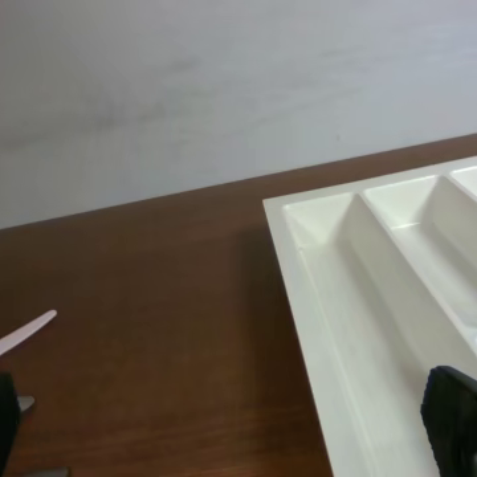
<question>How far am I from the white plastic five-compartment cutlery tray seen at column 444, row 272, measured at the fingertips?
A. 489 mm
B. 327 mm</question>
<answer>B</answer>
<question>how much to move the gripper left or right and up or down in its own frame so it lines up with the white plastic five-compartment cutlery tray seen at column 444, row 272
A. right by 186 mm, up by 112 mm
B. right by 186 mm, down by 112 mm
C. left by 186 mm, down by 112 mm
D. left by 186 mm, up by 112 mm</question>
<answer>B</answer>
